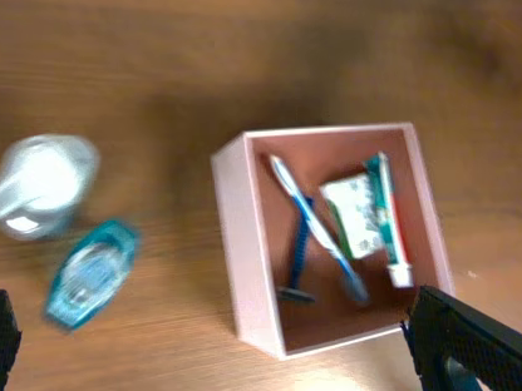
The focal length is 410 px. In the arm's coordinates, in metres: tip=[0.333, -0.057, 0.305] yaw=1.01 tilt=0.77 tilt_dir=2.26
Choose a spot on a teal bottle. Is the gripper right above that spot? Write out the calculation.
Teal bottle: at (90, 271)
Spot straight below the gripper: (117, 284)
Offset right in the picture: about -0.026 m
Offset up in the picture: about 0.010 m
Picture right, in the arm's axes = (cos(yaw), sin(yaw)) = (cos(1.01), sin(1.01)) = (0.532, 0.847)
Picture up, in the arm's axes = (-sin(yaw), cos(yaw)) = (-0.847, 0.532)
Move = offset right * picture right + offset up * picture up = -0.026 * (0.532, 0.847) + 0.010 * (-0.847, 0.532) = (-0.022, -0.017) m
New position = tip + move = (0.333, -0.057) + (-0.022, -0.017) = (0.311, -0.074) m
Distance to move = sqrt((-0.022)^2 + (-0.017)^2) = 0.028 m
Lined up (within 0.02 m)? 0.028 >= 0.02, so no
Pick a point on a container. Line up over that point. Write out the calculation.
Container: at (240, 268)
Spot straight below the gripper: (117, 284)
Offset right in the picture: about 0.113 m
Offset up in the picture: about 0.016 m
Picture right, in the arm's axes = (cos(yaw), sin(yaw)) = (cos(1.01), sin(1.01)) = (0.532, 0.847)
Picture up, in the arm's axes = (-sin(yaw), cos(yaw)) = (-0.847, 0.532)
Move = offset right * picture right + offset up * picture up = 0.113 * (0.532, 0.847) + 0.016 * (-0.847, 0.532) = (0.047, 0.104) m
New position = tip + move = (0.333, -0.057) + (0.047, 0.104) = (0.380, 0.047) m
Distance to move = sqrt(0.047^2 + 0.104^2) = 0.114 m
Already lined up (within 0.02 m)? 0.114 >= 0.02, so no
